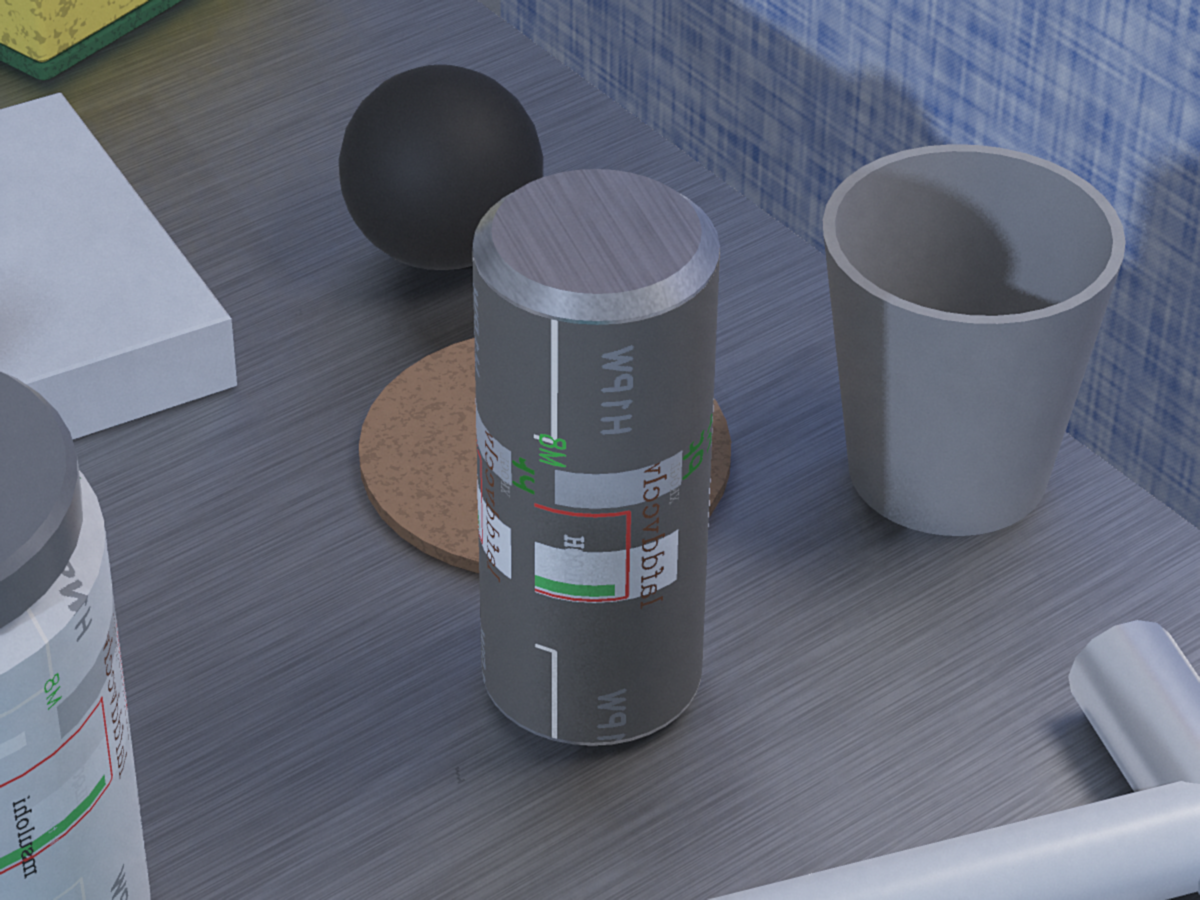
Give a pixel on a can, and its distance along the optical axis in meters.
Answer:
[594, 451], 0.676 meters

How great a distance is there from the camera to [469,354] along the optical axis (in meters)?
0.846

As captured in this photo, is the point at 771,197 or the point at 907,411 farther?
the point at 771,197

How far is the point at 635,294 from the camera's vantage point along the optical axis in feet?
2.149

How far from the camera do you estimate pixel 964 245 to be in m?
0.808

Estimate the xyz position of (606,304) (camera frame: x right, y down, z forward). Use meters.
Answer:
(0.001, -0.030, 0.654)

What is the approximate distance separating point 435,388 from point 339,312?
0.047m

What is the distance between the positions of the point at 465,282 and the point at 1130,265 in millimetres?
289

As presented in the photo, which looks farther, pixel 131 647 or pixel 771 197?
pixel 771 197

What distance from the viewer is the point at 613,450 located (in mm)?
677

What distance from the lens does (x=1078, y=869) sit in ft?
2.239

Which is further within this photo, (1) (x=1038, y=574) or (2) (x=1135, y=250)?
(2) (x=1135, y=250)

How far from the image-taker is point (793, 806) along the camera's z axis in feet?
2.382

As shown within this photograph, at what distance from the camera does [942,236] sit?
0.806 m

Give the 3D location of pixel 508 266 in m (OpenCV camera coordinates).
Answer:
(-0.019, -0.039, 0.661)

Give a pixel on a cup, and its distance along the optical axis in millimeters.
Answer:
(953, 380), 755 millimeters

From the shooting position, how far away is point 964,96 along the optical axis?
110.3cm

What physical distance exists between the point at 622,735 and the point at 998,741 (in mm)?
89

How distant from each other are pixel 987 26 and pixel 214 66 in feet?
0.914
